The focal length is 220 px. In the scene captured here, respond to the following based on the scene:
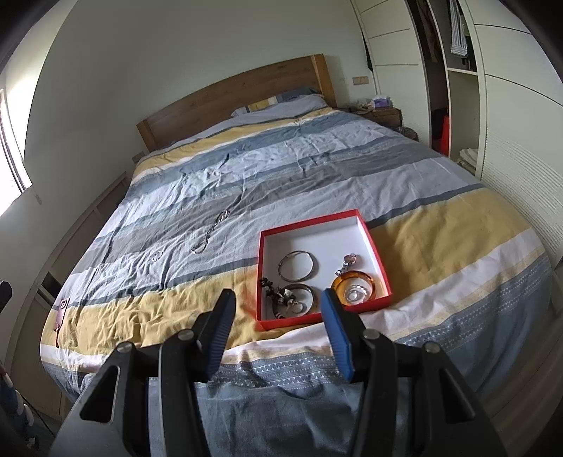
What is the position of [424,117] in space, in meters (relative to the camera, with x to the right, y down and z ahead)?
(1.097, -0.891, 1.157)

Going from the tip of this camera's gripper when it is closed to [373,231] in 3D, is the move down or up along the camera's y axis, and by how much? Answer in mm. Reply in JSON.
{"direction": "up", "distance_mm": 48}

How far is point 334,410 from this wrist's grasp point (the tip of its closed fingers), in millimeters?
176

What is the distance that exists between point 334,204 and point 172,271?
432 millimetres

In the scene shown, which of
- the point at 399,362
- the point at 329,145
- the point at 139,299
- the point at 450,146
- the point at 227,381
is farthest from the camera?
the point at 450,146

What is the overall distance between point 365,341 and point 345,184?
0.528 metres

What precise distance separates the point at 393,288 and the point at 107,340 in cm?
63.5

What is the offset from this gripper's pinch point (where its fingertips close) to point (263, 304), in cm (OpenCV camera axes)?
(-2.6, 7.5, 21.8)

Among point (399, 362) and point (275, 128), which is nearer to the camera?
point (399, 362)

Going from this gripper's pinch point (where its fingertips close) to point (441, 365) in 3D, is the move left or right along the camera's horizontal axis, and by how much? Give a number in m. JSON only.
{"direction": "right", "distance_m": 0.058}

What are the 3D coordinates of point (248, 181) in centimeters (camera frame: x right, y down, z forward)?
(-10.6, -20.1, 76.0)

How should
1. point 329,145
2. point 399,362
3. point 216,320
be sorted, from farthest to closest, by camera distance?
point 329,145 → point 216,320 → point 399,362

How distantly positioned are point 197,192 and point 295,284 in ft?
2.101

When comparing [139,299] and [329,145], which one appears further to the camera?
[329,145]

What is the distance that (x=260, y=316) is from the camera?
0.322 meters

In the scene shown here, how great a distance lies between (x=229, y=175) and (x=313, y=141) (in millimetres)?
402

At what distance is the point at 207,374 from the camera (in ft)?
0.204

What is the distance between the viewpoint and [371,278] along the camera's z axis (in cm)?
32.5

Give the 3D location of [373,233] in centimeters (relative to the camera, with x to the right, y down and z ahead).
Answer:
(18.8, -0.6, 40.0)

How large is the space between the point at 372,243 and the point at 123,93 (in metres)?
2.419

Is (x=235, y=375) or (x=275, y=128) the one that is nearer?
(x=235, y=375)

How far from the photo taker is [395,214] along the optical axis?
16.08 inches

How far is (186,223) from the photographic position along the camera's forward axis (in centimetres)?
65.4

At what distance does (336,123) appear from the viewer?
1.056 meters

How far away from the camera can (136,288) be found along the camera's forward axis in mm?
488

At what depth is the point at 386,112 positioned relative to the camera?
1.444m

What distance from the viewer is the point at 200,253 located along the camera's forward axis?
0.518 metres
